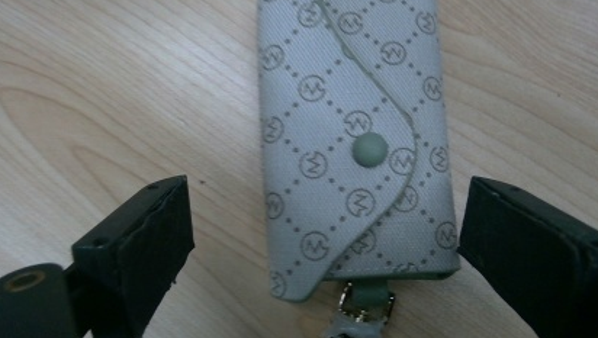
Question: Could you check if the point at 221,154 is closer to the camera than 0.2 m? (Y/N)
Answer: Y

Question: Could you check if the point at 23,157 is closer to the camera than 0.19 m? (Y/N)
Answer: Y

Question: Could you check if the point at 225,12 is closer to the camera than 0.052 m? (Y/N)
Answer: N

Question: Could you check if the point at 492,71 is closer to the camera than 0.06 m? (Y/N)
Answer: N

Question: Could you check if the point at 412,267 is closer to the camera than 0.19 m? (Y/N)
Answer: Y

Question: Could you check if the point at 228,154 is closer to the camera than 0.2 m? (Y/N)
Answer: Y

